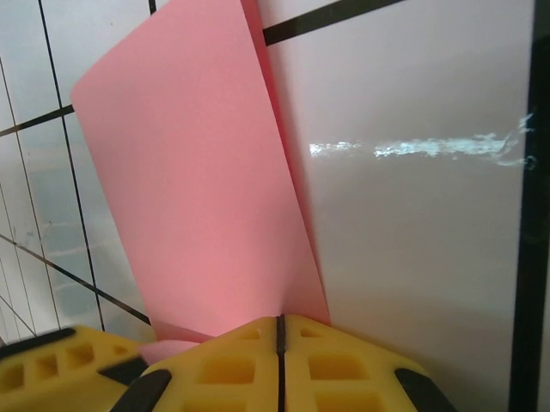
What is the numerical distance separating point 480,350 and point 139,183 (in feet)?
0.393

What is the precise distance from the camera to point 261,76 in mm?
82

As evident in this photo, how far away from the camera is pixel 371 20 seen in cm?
6.4

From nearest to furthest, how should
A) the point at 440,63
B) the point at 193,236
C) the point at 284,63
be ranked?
1. the point at 440,63
2. the point at 284,63
3. the point at 193,236

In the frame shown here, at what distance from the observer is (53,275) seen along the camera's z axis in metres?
0.251

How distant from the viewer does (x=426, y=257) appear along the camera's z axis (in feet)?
0.217

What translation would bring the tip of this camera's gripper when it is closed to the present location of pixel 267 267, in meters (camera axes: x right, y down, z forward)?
(-0.004, -0.018, 0.001)

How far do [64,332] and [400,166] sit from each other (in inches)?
6.00

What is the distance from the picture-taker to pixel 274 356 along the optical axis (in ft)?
0.224

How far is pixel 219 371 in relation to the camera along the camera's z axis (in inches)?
2.81

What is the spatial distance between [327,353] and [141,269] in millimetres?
104

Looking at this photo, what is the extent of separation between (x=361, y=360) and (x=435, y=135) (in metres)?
0.046

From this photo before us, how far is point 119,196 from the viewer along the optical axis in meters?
0.146

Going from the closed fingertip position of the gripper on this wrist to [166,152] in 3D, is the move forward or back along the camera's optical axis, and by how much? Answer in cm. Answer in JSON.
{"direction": "forward", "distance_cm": 2.1}

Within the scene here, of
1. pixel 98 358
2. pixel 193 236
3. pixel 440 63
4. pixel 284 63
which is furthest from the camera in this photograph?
pixel 98 358

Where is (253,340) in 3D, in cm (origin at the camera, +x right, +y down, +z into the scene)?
(-0.5, 2.9, 7.6)

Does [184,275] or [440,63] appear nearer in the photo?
[440,63]

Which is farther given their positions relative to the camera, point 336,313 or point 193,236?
point 193,236

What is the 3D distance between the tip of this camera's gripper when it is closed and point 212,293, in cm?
3.2

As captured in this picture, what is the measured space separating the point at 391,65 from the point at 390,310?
0.164ft

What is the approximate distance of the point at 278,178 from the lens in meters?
0.086

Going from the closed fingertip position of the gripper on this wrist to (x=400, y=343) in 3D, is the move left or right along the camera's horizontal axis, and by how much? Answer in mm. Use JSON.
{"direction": "right", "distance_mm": 25}

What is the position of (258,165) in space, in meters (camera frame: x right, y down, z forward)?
(-0.004, -0.012, 0.089)

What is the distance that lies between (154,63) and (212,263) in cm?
6.7

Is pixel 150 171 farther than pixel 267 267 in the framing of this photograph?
Yes

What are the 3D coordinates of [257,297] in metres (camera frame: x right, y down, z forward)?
(-0.005, 0.026, 0.100)

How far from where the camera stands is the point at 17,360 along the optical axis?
0.132m
